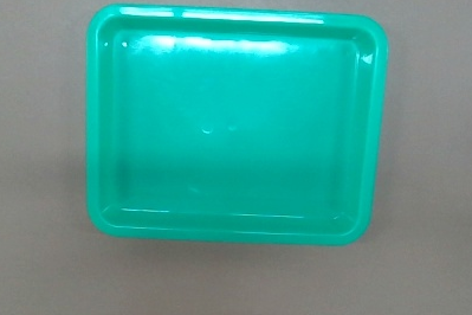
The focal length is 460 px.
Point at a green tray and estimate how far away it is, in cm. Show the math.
Pixel: (234, 119)
Opposite edges: (87, 118), (379, 131)
Size in the image = sqrt((379 - 87)^2 + (131 - 118)^2) = 292 px
Real size ≈ 33.0 cm
Distance = focal length * real size / size in the image = 460 * 33.0 / 292 = 52.0 cm
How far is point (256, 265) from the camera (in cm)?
57.8
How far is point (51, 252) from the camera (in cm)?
57.4
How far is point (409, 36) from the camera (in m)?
0.531
